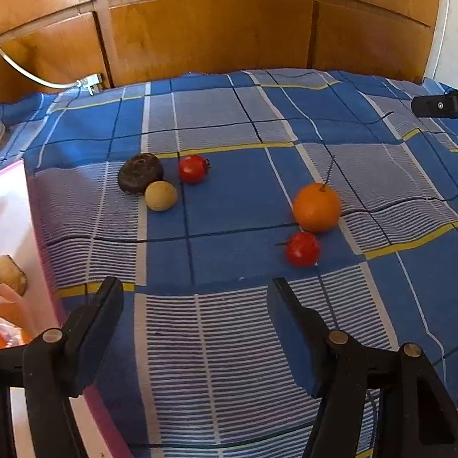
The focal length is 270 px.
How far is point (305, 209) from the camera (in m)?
0.203
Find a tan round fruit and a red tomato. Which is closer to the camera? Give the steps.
Tan round fruit: pixel (160, 195), depth ≈ 22.6 cm
Red tomato: pixel (192, 167), depth ≈ 25.1 cm
Comparison: 22.6 < 25.1
Closer to the camera: tan round fruit
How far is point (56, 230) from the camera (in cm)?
22.0
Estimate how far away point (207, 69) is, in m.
0.455
